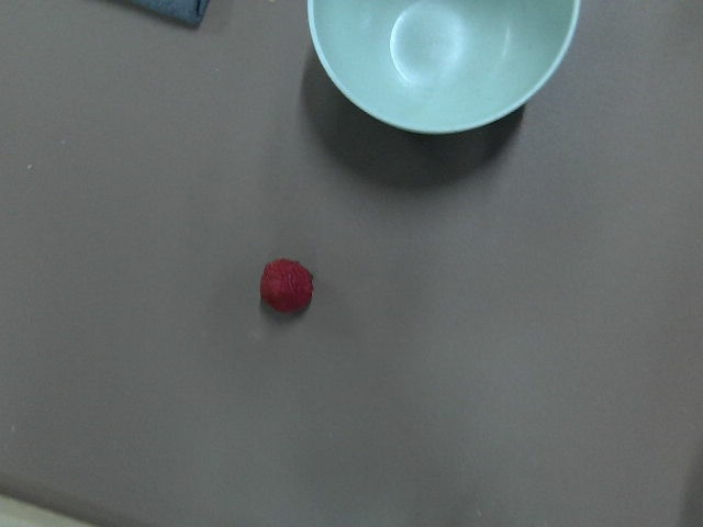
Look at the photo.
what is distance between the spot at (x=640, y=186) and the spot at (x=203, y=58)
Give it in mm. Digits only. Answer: 288
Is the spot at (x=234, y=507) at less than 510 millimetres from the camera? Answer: yes
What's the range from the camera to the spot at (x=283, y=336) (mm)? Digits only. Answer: 326
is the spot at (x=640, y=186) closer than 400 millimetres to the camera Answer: yes
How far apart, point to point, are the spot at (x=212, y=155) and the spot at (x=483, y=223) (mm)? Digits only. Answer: 180
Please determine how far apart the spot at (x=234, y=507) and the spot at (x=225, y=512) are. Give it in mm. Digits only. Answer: 7
